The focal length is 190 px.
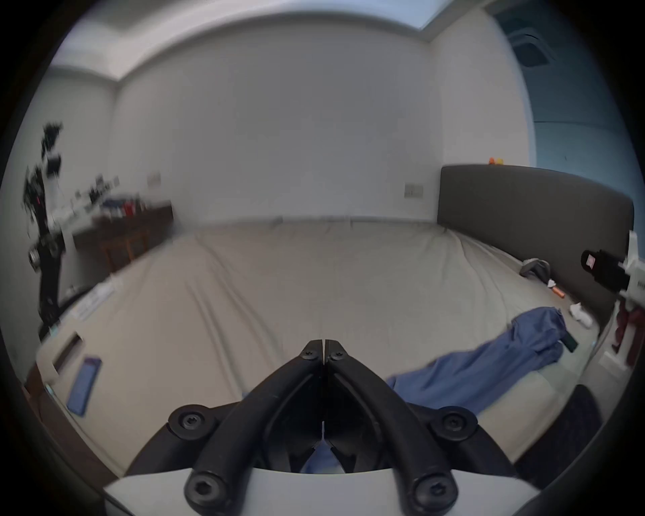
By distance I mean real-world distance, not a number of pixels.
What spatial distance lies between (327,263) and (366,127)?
1140 millimetres

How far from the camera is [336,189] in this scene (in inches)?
52.29

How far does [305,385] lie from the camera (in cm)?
7.0

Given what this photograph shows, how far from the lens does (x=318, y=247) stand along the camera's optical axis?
31.85 inches

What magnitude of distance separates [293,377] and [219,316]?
1.260 feet

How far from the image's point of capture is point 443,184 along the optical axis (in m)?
1.269

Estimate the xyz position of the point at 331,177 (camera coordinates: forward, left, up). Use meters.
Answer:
(1.293, -0.062, 0.582)

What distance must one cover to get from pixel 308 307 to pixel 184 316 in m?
0.301

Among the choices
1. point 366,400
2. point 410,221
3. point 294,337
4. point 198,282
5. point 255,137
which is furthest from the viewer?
point 410,221

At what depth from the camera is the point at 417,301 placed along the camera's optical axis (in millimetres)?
444

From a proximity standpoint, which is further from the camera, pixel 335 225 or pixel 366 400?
pixel 335 225

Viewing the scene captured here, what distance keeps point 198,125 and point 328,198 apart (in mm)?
1198

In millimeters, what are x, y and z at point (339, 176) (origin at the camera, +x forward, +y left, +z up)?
(1291, -120, 596)

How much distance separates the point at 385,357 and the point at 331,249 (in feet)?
1.762

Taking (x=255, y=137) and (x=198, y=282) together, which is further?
(x=255, y=137)

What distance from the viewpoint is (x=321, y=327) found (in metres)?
0.369

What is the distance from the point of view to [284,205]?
134.0cm

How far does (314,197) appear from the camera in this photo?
4.389 feet

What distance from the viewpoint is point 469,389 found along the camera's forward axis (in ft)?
0.637

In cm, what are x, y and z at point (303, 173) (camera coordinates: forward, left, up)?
(126.2, 14.1, 60.7)

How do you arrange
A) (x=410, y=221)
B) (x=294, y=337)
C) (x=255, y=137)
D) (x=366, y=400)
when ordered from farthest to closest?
(x=410, y=221), (x=255, y=137), (x=294, y=337), (x=366, y=400)

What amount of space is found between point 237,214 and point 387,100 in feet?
4.777

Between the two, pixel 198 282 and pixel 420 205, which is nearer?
pixel 198 282
